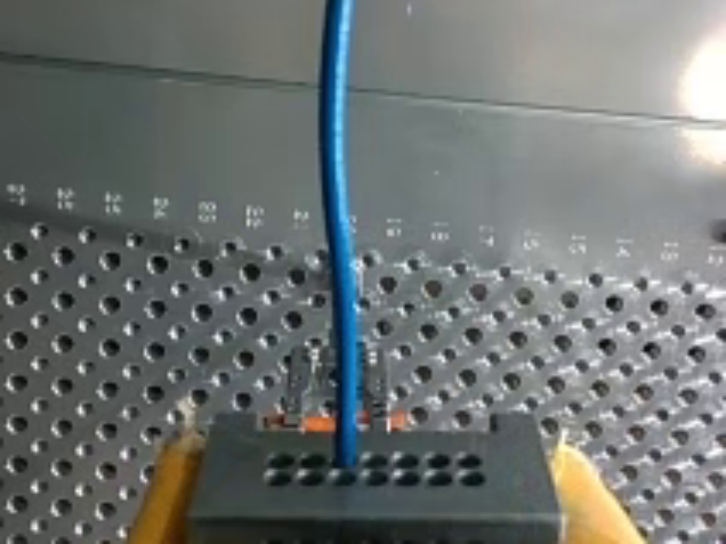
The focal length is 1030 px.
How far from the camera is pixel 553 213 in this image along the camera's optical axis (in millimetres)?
442

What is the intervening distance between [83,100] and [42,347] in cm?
10.9

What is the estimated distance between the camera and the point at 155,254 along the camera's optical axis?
0.44 metres

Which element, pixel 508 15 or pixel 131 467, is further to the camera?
pixel 131 467

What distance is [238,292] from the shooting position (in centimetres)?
44.8

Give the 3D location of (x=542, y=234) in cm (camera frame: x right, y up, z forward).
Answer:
(7.7, 1.6, 44.4)

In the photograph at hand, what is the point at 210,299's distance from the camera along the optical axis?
449 millimetres

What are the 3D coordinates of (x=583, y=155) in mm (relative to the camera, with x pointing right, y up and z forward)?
(93, 49, 436)

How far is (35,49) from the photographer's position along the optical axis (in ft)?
1.38

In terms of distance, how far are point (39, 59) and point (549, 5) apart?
207mm

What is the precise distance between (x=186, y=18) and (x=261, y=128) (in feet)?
0.17

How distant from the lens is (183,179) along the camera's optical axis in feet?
1.43

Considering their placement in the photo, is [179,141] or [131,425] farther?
[131,425]

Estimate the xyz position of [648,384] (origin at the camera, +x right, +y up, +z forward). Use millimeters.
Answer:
(129, -51, 462)

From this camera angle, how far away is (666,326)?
17.91 inches

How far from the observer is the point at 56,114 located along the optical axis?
16.87 inches

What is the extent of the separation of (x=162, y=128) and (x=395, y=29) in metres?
0.10

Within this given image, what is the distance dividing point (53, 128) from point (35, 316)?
0.08 meters

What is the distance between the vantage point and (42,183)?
0.43 m

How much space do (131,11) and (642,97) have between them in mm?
210

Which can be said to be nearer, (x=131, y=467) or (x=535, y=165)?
(x=535, y=165)
